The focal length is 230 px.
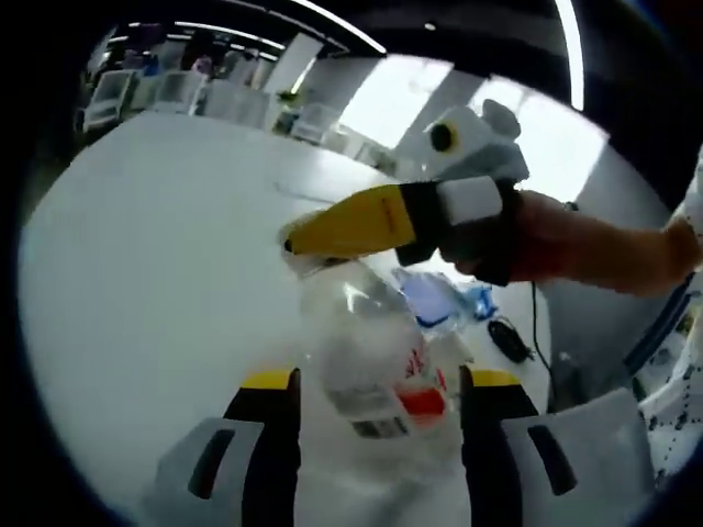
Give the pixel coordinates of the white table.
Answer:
[132, 242]

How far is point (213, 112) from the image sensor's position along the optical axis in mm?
754

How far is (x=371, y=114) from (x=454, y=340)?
13.423ft

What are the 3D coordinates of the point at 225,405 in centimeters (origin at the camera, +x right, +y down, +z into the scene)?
(-9.1, 8.3, 10.4)

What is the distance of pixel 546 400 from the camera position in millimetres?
307

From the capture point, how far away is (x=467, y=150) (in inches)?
5.39

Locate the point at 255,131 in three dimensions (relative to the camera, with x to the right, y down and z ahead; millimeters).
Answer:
(-422, -499, 644)

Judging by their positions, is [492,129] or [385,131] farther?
[385,131]

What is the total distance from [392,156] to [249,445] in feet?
11.392

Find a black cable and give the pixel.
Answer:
[508, 337]

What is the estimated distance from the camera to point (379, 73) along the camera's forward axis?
10.201 ft

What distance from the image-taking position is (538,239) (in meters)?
0.141

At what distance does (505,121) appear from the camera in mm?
128

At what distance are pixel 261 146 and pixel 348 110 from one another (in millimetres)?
4065

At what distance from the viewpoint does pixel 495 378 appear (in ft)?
0.289

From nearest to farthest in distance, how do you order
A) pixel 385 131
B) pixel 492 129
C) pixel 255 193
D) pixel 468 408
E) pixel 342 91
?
1. pixel 468 408
2. pixel 492 129
3. pixel 255 193
4. pixel 385 131
5. pixel 342 91

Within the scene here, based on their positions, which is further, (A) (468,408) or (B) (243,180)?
(B) (243,180)

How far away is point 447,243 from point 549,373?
56.0 centimetres

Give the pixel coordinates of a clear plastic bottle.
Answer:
(367, 368)

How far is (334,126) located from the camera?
9.176 feet
